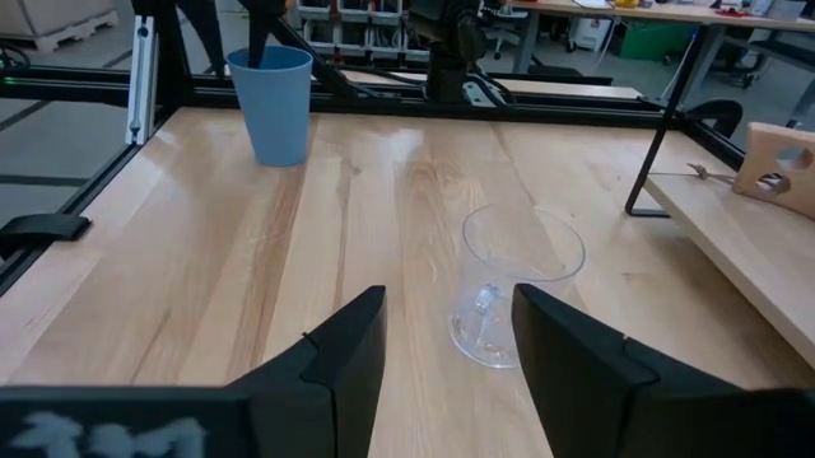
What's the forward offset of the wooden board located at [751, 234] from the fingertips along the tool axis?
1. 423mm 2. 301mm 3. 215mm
3
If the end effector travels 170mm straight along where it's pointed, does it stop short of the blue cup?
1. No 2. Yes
2
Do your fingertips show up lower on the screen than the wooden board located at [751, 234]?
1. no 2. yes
2
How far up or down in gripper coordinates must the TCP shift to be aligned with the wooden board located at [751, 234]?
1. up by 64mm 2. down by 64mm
2
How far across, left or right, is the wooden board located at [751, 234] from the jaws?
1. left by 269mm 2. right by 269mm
2
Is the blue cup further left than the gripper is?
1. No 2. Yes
2
